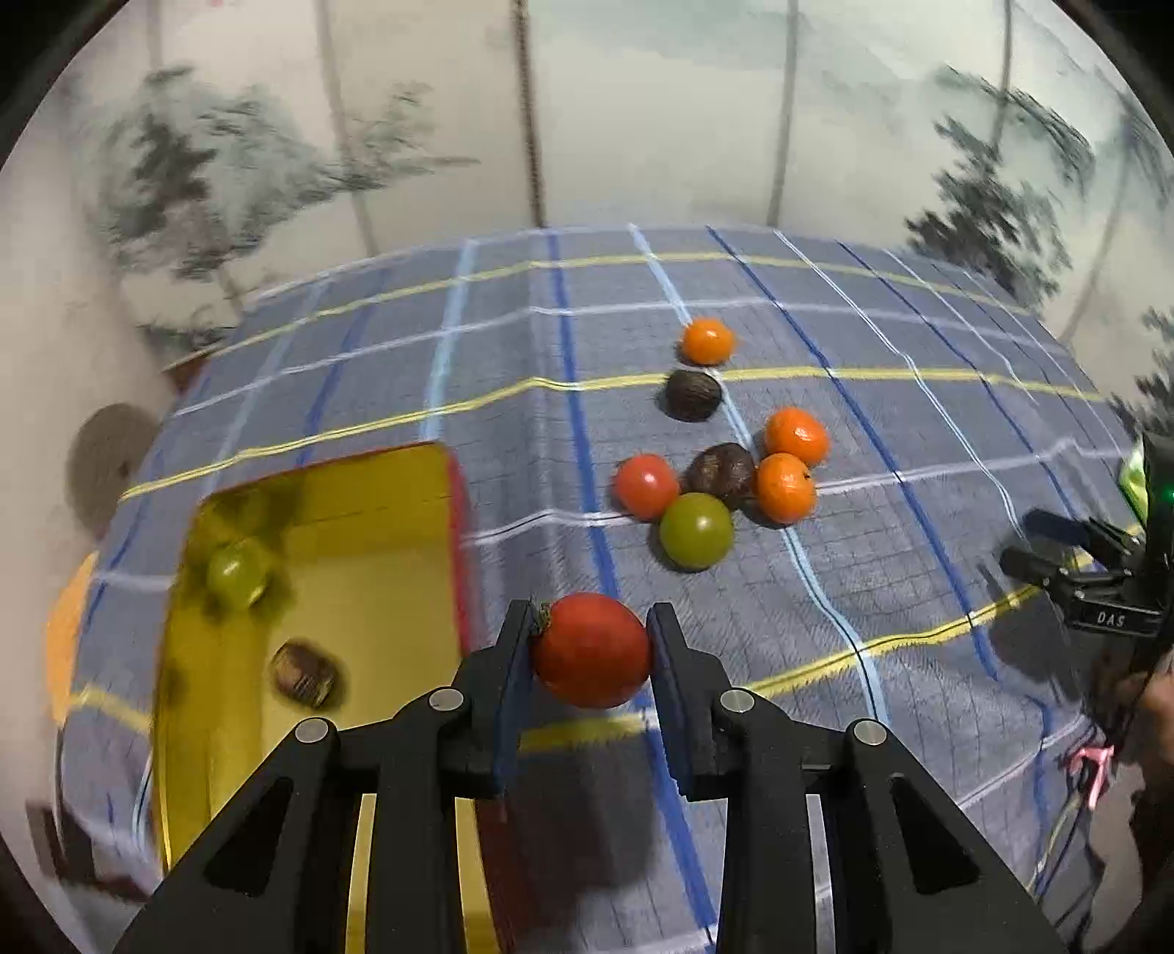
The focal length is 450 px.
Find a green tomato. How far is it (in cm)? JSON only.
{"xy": [695, 530], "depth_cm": 20.4}
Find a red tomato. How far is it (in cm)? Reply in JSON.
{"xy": [591, 646], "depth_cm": 10.1}
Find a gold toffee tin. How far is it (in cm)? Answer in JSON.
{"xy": [366, 587], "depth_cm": 22.2}
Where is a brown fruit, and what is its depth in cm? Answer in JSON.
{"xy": [304, 672], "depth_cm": 17.3}
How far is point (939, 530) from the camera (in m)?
0.225
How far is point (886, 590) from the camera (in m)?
0.205
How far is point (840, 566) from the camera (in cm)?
21.7
